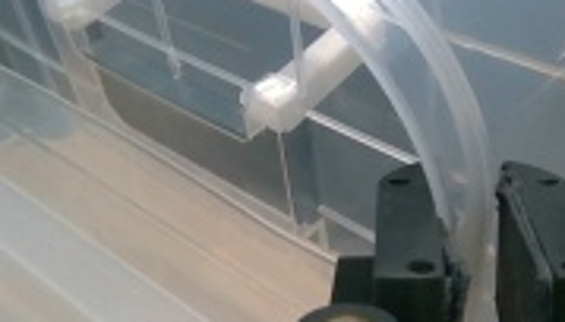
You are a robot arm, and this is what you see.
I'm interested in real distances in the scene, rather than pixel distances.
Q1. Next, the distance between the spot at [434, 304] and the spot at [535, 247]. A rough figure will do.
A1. 14 mm

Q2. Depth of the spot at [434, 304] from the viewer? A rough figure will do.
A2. 77 mm

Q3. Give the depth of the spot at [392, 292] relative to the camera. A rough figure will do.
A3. 77 mm

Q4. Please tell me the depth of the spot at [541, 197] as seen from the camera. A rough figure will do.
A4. 90 mm

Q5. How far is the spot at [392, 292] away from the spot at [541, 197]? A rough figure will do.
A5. 28 mm

